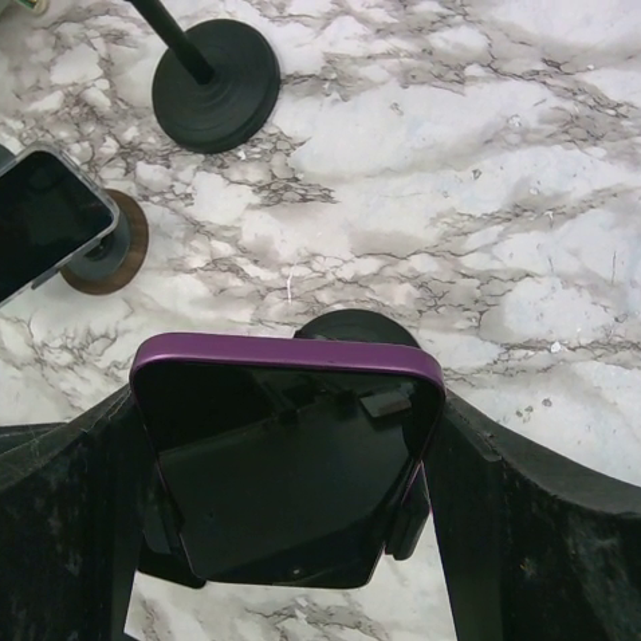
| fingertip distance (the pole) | 13 inches |
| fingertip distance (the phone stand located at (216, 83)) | 14 inches |
